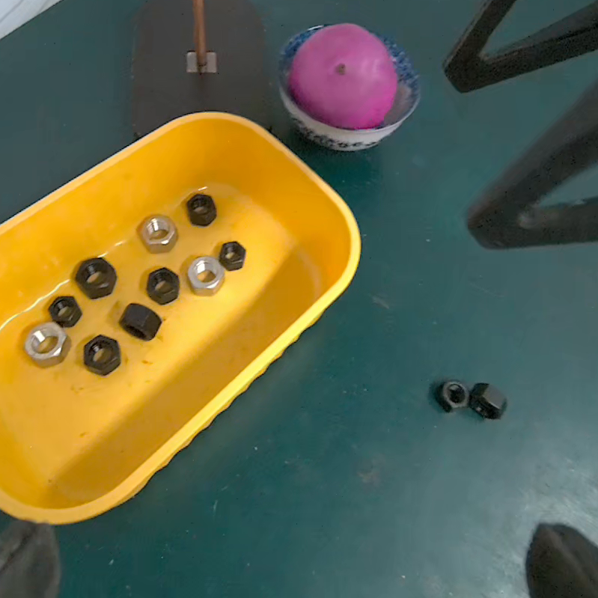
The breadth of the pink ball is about 3.2 inches.
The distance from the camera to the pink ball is 14.2 inches.
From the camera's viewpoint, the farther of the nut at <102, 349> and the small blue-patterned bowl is the small blue-patterned bowl.
